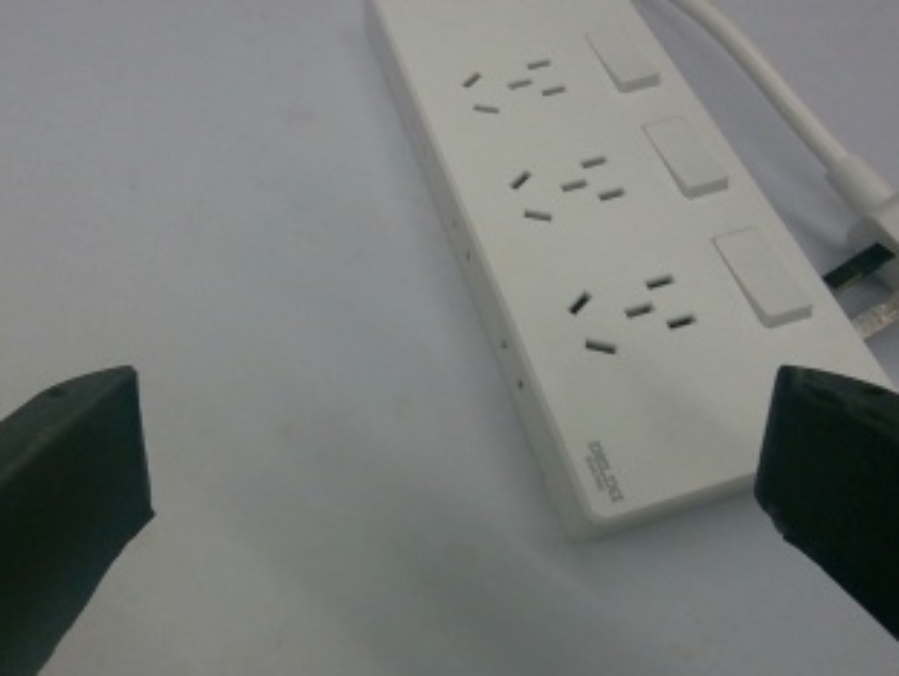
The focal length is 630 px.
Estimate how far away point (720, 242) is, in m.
0.175
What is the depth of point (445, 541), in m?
0.170
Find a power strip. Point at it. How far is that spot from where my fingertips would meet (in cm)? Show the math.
Where the fingertips would meet: pixel (440, 384), depth ≈ 11.2 cm
Power strip: pixel (590, 248), depth ≈ 17.7 cm
Forward = object depth - fingertip depth = 17.7 - 11.2 = 6.5 cm
Right of the fingertips ≈ 4.7 cm
Down from the fingertips ≈ -3.4 cm
Distance = √(forward² + right² + down²) = √(6.5² + 4.7² + (-3.4)²) = 8.7 cm
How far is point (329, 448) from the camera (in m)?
0.183
